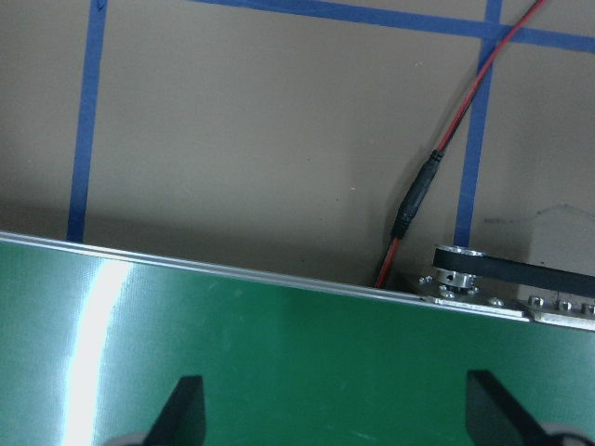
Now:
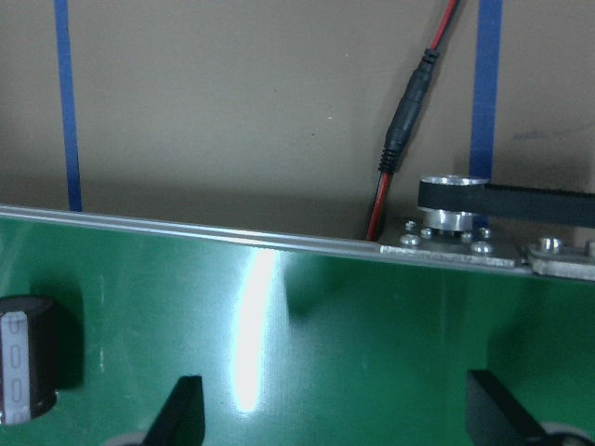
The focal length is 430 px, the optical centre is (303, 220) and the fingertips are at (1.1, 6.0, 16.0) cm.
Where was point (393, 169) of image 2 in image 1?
[403, 235]
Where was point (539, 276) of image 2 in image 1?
[536, 323]
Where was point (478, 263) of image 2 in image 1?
[495, 312]
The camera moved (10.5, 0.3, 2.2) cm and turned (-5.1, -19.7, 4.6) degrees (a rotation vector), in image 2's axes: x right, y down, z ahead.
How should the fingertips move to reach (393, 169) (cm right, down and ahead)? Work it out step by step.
Same point in image 1: (403, 235)
Lens distortion: small
With the camera's turn undone = (403, 235) rotated by (5.1, 19.7, -4.6) degrees = (580, 180)
Parallax in x = 580 − 393 = 187 px
Pixels from centre = 580 − 303 = 277 px
Depth = (focal length × move right − pixels from centre × move ahead) / parallax = (430 × 10.5 − 277 × 2.2) / 187 = (4515 − 609.4) / 187 = 3905.6 / 187 = 20.9 cm
Right of the camera = (x − centre x) × depth / focal length = (393 − 303) × 20.9 / 430 = 4.4 cm
Down from the camera = (y − centre y) × depth / focal length = (169 − 220) × 20.9 / 430 = -2.5 cm
From the fingertips = (right, down, depth) − fingertips = (4.4, -2.5, 20.9) − (1.1, 6.0, 16.0) = (3.3, -8.5, 4.9) cm
Would the fingertips close on that exact spot? no
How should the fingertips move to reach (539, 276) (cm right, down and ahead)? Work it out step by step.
Same point in image 1: (536, 323)
Lens distortion: small
With the camera's turn undone = (536, 323) rotated by (5.1, 19.7, -4.6) degrees = (785, 277)
Parallax in x = 785 − 539 = 246 px
Pixels from centre = 785 − 303 = 482 px
Depth = (focal length × move right − pixels from centre × move ahead) / parallax = (430 × 10.5 − 482 × 2.2) / 246 = (4515 − 1060.4) / 246 = 3454.6 / 246 = 14.0 cm
Right of the camera = (x − centre x) × depth / focal length = (539 − 303) × 14.0 / 430 = 7.7 cm
Down from the camera = (y − centre y) × depth / focal length = (276 − 220) × 14.0 / 430 = 1.8 cm
From the fingertips = (right, down, depth) − fingertips = (7.7, 1.8, 14.0) − (1.1, 6.0, 16.0) = (6.6, -4.2, -2.0) cm
Would the fingertips close on that exact spot? no
